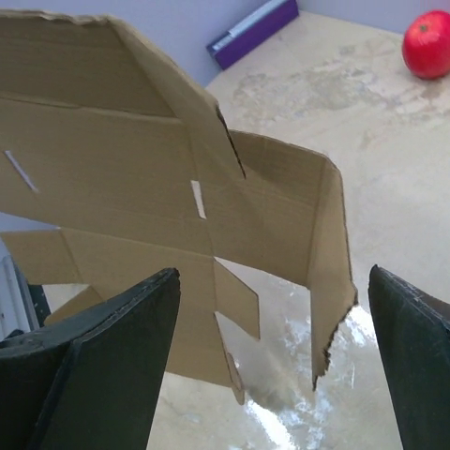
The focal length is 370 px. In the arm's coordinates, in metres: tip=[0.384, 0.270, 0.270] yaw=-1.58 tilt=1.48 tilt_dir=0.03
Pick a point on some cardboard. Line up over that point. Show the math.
Cardboard: at (96, 140)
Spot straight below the gripper: (379, 390)
Gap right in the image ≈ -0.071 m
Gap up in the image ≈ 0.062 m
Image right, in the arm's axes = (cos(yaw), sin(yaw)) = (cos(-1.58), sin(-1.58)) = (-0.009, -1.000)
Image up, in the arm's axes = (-sin(yaw), cos(yaw)) = (1.000, -0.009)
Move = gap right * image right + gap up * image up = -0.071 * (-0.009, -1.000) + 0.062 * (1.000, -0.009) = (0.063, 0.070) m
Goal = tip + move = (0.384, 0.270) + (0.063, 0.070) = (0.447, 0.340) m
Length of the move = sqrt(0.063^2 + 0.070^2) = 0.094 m
Already lined up (within 0.02 m)? 0.094 >= 0.02, so no
